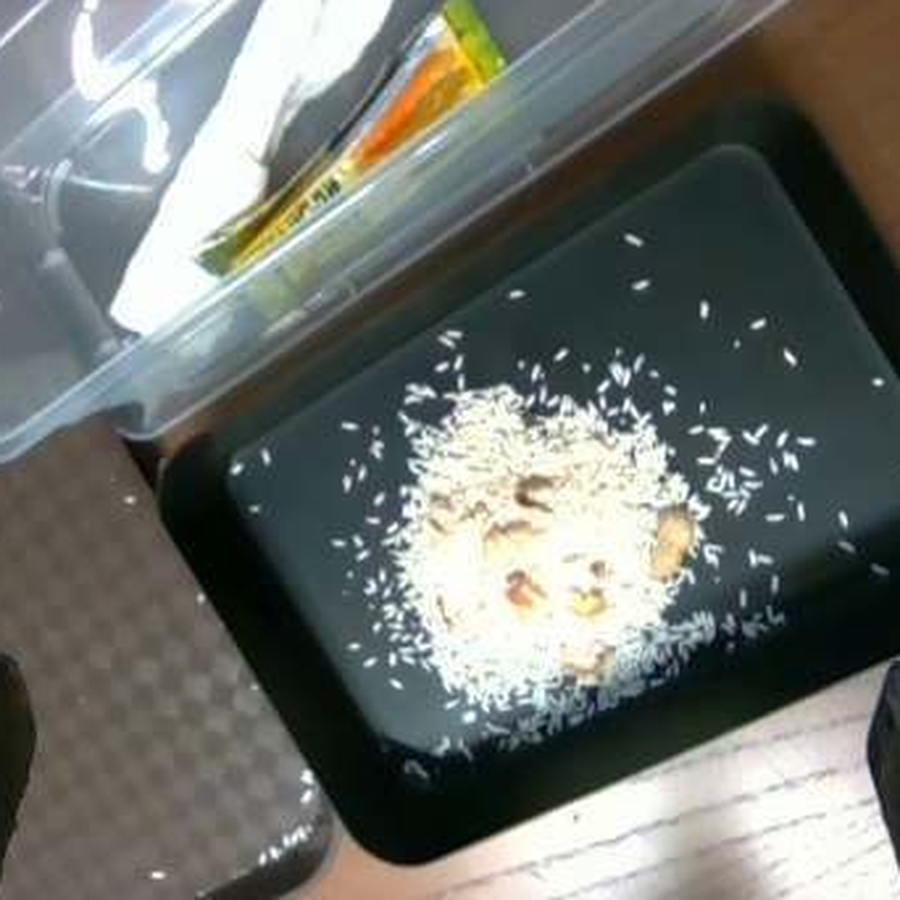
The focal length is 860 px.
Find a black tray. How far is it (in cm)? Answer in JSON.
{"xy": [725, 219], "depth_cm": 30.6}
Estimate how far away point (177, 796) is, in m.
0.392
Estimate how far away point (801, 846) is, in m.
0.328
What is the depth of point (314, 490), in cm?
35.7
